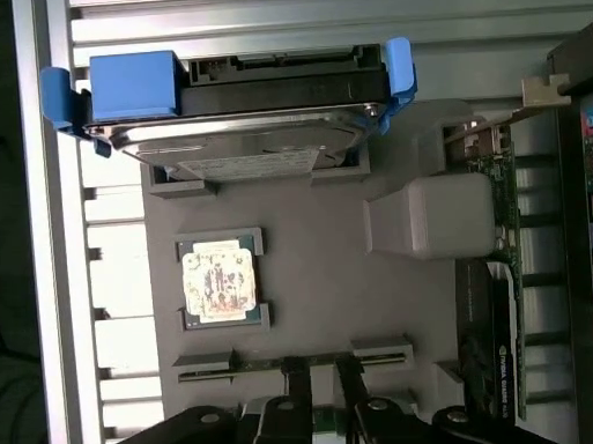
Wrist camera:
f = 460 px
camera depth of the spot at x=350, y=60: 14.5 centimeters
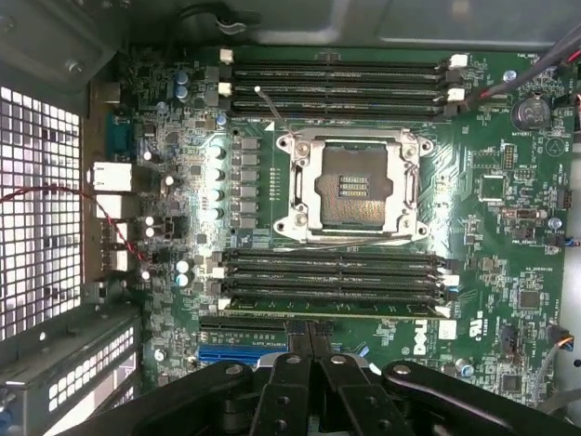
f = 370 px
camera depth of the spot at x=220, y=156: 24.3 centimeters
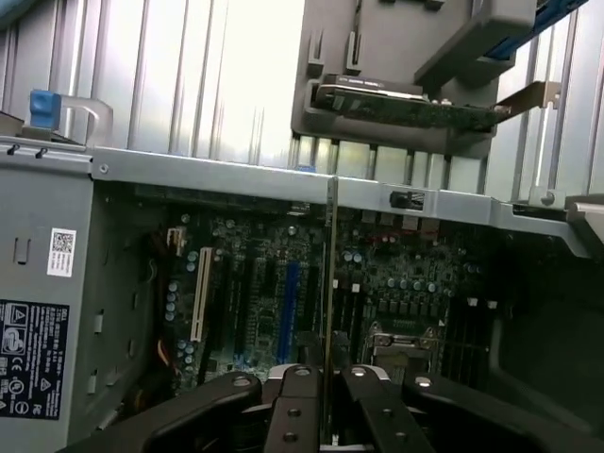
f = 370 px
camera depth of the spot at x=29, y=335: 19.9 centimeters
